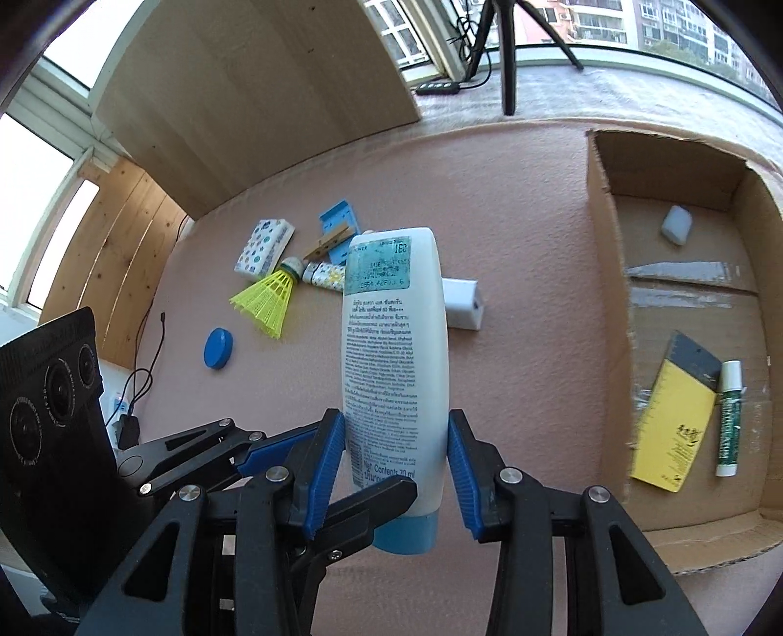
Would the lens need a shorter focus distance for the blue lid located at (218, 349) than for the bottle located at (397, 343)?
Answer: no
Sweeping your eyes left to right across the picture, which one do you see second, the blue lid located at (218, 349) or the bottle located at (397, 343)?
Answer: the bottle
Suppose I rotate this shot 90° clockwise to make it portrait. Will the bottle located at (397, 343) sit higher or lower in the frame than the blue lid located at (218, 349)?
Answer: lower
